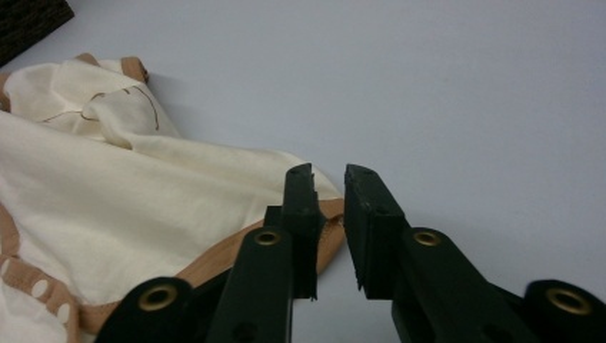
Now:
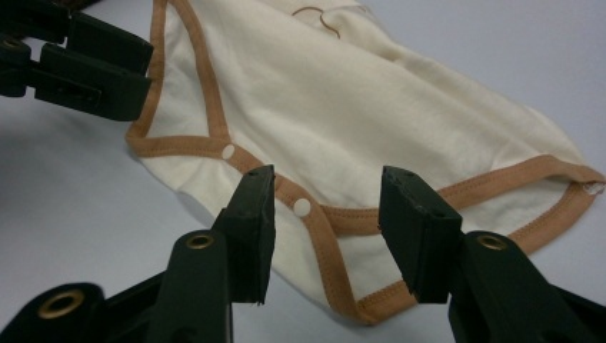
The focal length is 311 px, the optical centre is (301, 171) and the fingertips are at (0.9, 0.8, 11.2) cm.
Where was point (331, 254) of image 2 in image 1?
out of view
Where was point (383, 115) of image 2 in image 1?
[122, 202]
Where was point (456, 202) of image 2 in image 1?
[205, 272]
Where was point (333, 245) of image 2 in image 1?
out of view
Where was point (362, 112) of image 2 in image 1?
[106, 203]
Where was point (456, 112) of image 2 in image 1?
[192, 181]
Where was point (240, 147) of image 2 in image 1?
[17, 259]
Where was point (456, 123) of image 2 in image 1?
[196, 192]
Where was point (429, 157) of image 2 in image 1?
[175, 232]
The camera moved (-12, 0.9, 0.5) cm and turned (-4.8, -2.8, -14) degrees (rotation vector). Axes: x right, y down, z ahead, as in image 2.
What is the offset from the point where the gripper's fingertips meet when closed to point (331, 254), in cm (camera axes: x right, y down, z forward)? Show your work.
Same point in image 1: out of view, so can't triangulate
Estimated depth: about 13.9 cm
Right of the camera = (x - centre x) * depth / focal length = (331 - 301) * 13.9 / 311 = 1.3 cm
Down from the camera = (y - centre y) * depth / focal length = (254 - 171) * 13.9 / 311 = 3.7 cm
Offset = (right, down, depth) - fingertips = (1.3, 3.7, 13.9) - (0.9, 0.8, 11.2) = (0.4, 2.9, 2.7) cm
Between the fingers? no
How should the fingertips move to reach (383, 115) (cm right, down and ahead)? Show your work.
Same point in image 1: (122, 202)
Lens distortion: small
Without the rotation = (122, 202) rotated by (4.8, 2.8, 14) degrees = (142, 134)
Shift in x = 142 - 383 = -241 px
Pixels from centre = 142 - 301 = -159 px
Depth = (focal length * move right - pixels from centre * move ahead) / shift = (311 * (-12) - (-159) * 0.5) / (-241) = (-3732 - (-79.5)) / (-241) = -3652.5 / (-241) = 15.2 cm
Right of the camera = (x - centre x) * depth / focal length = (383 - 301) * 15.2 / 311 = 4.0 cm
Down from the camera = (y - centre y) * depth / focal length = (115 - 171) * 15.2 / 311 = -2.7 cm
Offset = (right, down, depth) - fingertips = (4.0, -2.7, 15.2) - (0.9, 0.8, 11.2) = (3.1, -3.5, 4.0) cm
Between the fingers? no
